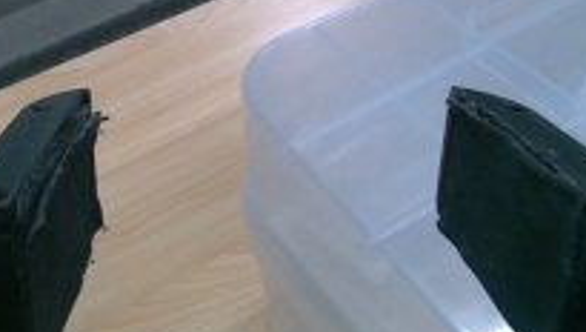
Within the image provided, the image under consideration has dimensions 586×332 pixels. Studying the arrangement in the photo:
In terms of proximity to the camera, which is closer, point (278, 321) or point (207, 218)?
point (278, 321)

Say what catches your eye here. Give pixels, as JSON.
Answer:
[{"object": "box", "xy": [567, 110]}]

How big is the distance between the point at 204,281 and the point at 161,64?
20.6cm

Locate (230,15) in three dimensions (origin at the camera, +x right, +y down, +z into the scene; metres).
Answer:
(-0.057, -0.134, 0.542)

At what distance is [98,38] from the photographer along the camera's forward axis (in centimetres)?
147.6

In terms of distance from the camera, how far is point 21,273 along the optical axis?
68 millimetres

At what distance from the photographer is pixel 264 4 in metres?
0.553

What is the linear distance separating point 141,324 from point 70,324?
0.042m

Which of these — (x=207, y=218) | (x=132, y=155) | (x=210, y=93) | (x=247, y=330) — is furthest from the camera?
(x=210, y=93)

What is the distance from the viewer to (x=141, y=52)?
0.511m

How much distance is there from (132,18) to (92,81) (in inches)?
43.61

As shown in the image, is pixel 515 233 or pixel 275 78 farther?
pixel 275 78

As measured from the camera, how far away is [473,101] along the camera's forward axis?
0.102 meters

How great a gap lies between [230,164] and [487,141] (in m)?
0.344

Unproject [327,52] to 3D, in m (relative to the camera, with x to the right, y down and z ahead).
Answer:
(0.013, -0.045, 0.246)

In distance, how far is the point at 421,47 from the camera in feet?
0.899

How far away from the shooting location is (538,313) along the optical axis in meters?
0.087

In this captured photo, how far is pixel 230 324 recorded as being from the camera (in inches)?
14.06
